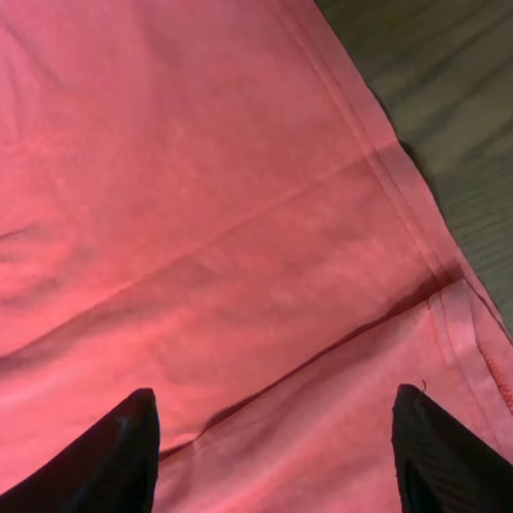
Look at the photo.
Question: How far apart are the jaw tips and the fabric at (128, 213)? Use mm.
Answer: 187

